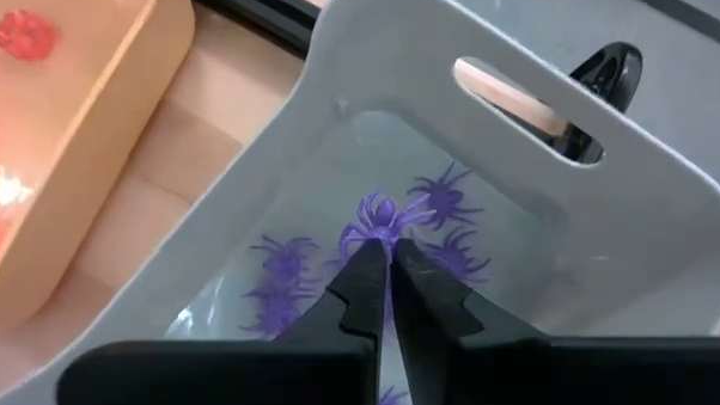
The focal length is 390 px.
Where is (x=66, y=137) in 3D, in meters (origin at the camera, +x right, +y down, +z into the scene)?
(-0.102, -0.022, 0.133)

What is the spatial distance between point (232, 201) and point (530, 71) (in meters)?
0.111

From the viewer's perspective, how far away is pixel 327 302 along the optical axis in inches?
2.76

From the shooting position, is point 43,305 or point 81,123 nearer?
point 81,123

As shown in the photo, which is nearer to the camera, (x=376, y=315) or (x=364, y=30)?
(x=376, y=315)

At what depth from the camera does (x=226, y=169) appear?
0.127 m

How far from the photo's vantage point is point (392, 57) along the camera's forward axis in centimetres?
13.7

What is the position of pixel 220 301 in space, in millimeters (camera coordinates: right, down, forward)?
(-62, 44, 172)

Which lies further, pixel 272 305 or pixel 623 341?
pixel 272 305

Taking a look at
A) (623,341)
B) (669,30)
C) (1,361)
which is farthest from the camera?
(669,30)

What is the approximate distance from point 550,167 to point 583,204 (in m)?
0.018

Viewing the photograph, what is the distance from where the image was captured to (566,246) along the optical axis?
164mm

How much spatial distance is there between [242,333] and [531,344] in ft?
0.496

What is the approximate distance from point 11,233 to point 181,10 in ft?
0.357

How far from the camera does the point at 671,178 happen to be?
0.112 meters

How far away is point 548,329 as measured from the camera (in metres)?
0.158

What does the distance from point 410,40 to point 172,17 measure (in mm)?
104

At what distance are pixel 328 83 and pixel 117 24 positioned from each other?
12.9cm

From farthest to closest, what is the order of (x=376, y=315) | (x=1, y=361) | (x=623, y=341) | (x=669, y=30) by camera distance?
(x=669, y=30)
(x=1, y=361)
(x=376, y=315)
(x=623, y=341)

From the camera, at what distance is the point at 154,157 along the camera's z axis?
186 millimetres

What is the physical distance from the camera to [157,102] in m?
0.182

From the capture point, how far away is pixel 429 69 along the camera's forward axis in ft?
0.454

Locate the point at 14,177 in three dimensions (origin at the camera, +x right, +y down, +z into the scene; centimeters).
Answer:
(-16.1, -1.2, 17.9)
